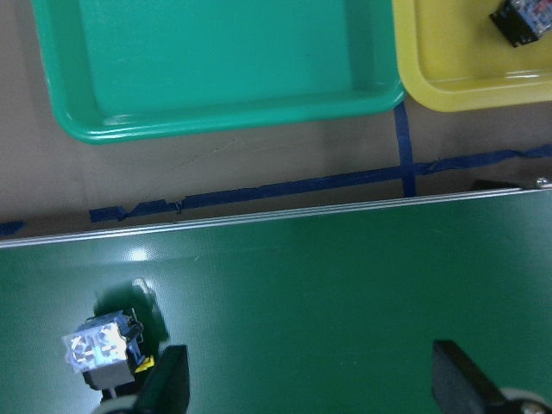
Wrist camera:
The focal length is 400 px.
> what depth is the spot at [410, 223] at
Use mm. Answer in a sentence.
The camera sees the spot at [410, 223] at a depth of 250 mm.
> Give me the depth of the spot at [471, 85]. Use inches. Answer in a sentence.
The spot at [471, 85] appears at a camera distance of 11.3 in.
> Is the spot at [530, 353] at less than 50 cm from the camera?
Yep.
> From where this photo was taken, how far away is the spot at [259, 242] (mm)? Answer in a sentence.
The camera sees the spot at [259, 242] at a depth of 249 mm.
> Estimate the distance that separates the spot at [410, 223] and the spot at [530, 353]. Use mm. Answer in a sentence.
The Euclidean distance from the spot at [410, 223] to the spot at [530, 353] measures 122 mm.
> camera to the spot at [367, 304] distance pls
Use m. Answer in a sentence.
The range from the camera to the spot at [367, 304] is 0.257 m.
